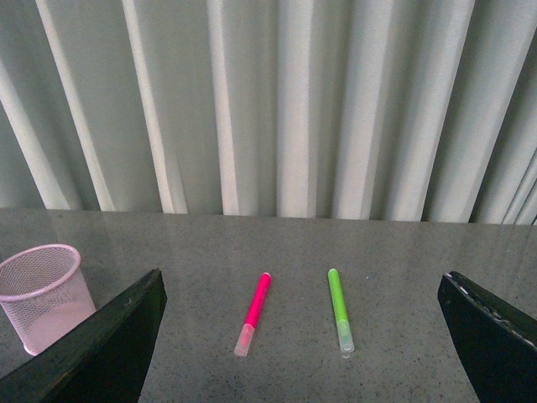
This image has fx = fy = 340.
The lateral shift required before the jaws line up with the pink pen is 27 millimetres to the left.
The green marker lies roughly 355 millimetres from the fingertips.
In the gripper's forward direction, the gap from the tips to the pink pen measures 225 millimetres.
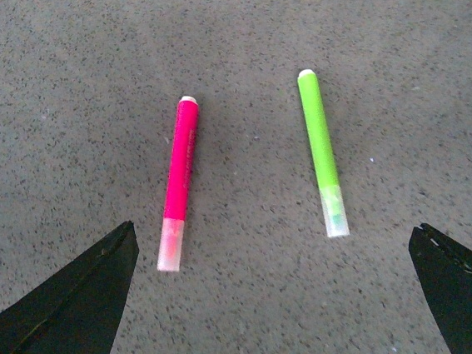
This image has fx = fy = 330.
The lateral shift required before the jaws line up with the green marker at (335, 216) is 58 millimetres to the right.
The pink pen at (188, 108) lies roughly 175 millimetres from the fingertips.
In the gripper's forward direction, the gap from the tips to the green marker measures 103 millimetres.
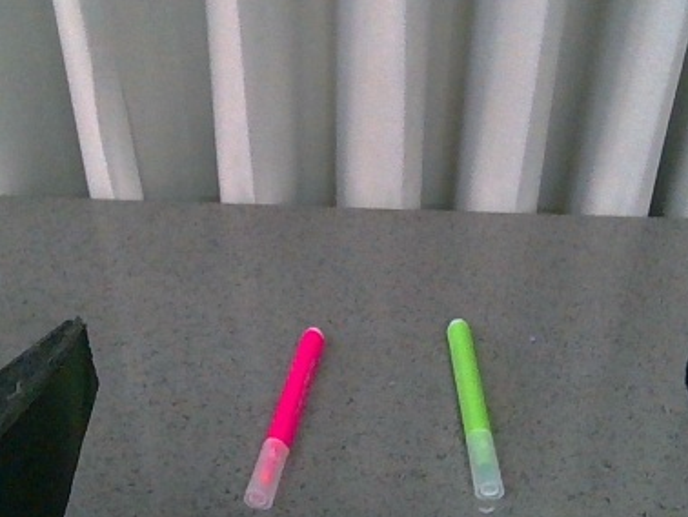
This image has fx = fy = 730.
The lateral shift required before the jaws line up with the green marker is 82 millimetres to the right.
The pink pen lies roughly 335 millimetres from the fingertips.
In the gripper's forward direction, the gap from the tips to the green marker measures 224 millimetres.
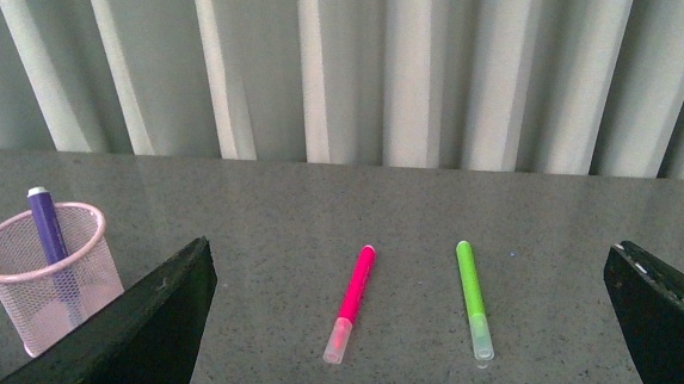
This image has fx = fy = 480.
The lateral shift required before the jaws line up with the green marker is 91 millimetres to the right.
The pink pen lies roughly 338 millimetres from the fingertips.
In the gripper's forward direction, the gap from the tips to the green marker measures 229 millimetres.
